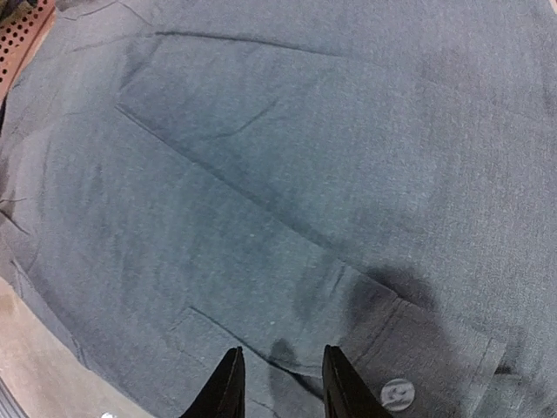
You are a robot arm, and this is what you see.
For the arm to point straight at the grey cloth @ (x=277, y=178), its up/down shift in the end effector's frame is 3.5 cm up.
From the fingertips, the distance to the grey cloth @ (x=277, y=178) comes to 9.2 cm.
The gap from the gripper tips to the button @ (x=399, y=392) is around 6.8 cm.
